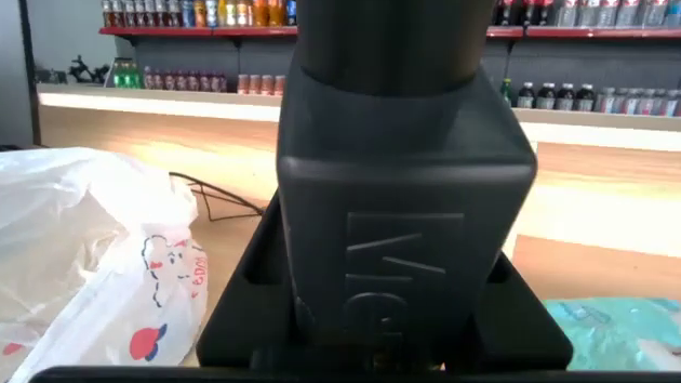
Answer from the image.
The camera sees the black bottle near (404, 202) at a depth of 0.050 m.
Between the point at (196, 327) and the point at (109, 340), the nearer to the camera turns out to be the point at (109, 340).
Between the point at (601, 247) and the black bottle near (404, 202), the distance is 0.546 m.
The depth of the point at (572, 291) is 0.382 m.
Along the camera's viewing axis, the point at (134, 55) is 1.972 m out.
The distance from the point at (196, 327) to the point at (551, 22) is 1.768 m.
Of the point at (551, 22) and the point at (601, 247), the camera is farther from the point at (551, 22).
